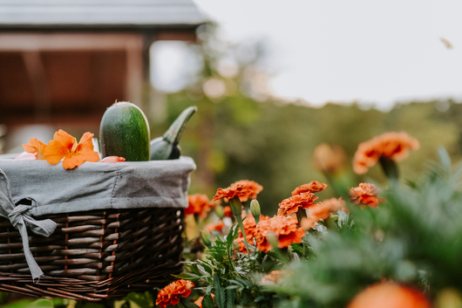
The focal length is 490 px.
[request] If I'm looking through this camera, how far away is the tied ribbon bow located at (10, 211)? In centimetres, please.
[reply] Depth: 63.2 centimeters.
[request] Guess how far the surface at (131, 119) is from the lens. In centimetres, please.
[reply] 70.6 centimeters.
[request] Depth of the green zucchini located at (125, 133) from the viewer? In centimetres, please.
[reply] 70.4 centimeters.
[request] Measure the surface at (131, 119) to the gray fabric liner located at (77, 183), straight line. In centimetres, please.
[reply] About 13.5 centimeters.
[request] I need the actual distance from the green zucchini located at (125, 133) to the tied ribbon bow located at (10, 211), not the on-screen one. In centimetres, please.
[reply] Just about 19.0 centimeters.
[request] Taking the wicker basket located at (69, 246) as the closer one, how much farther is the surface at (141, 307)? In centimetres, please.
[reply] by 16.1 centimeters
[request] The surface at (75, 206) is how far from the camera? In centimetres, please.
[reply] Approximately 63.0 centimeters.
[request] How far back from the lens is the gray fabric liner? In centimetres, please.
[reply] I'd say 62.7 centimeters.
